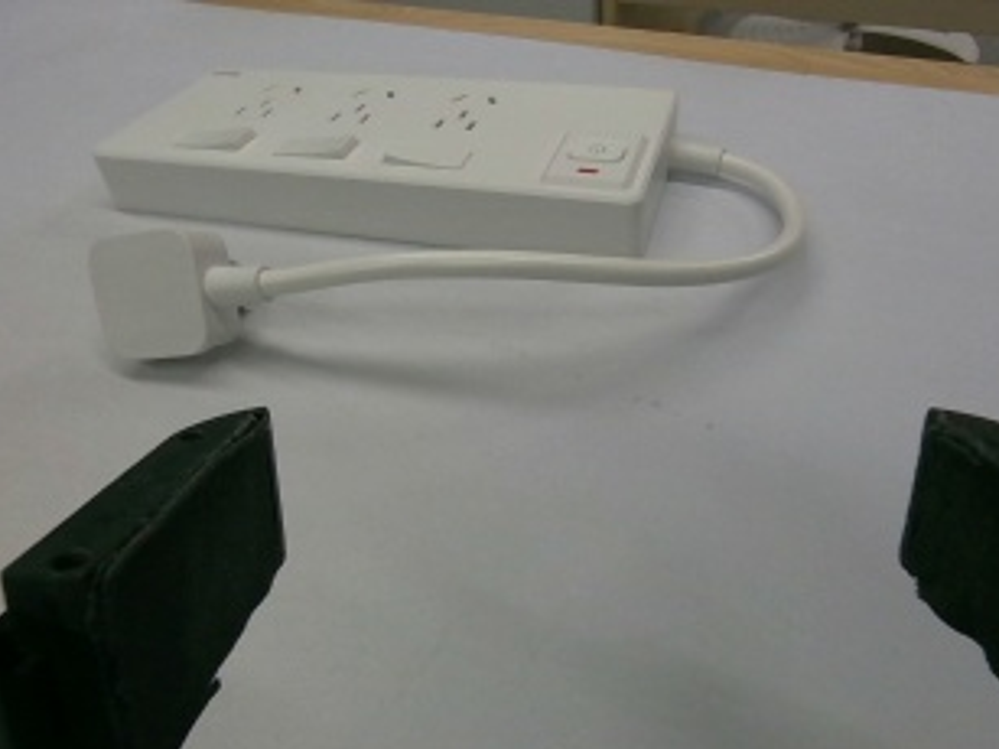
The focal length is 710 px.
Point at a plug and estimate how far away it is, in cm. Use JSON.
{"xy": [164, 320], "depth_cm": 19.6}
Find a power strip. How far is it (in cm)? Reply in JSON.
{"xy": [434, 161], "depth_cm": 23.8}
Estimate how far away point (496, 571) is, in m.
0.152
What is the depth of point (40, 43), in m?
0.451
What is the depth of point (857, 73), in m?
0.379
